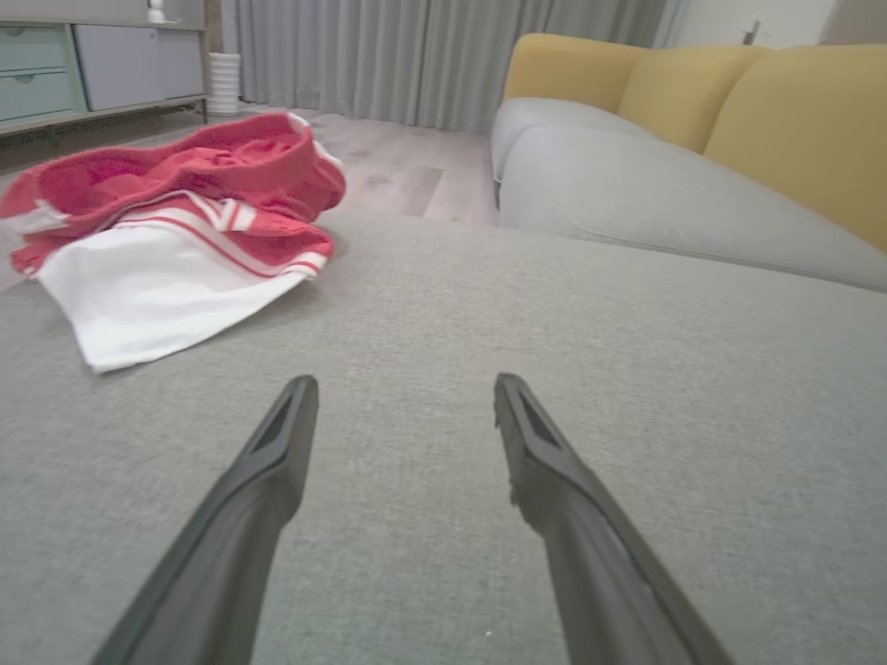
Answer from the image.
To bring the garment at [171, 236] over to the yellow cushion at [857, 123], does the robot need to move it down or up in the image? up
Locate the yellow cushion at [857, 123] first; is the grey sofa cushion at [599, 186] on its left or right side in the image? left
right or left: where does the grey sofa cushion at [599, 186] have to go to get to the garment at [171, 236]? left
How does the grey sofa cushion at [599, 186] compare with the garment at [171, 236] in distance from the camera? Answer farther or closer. farther
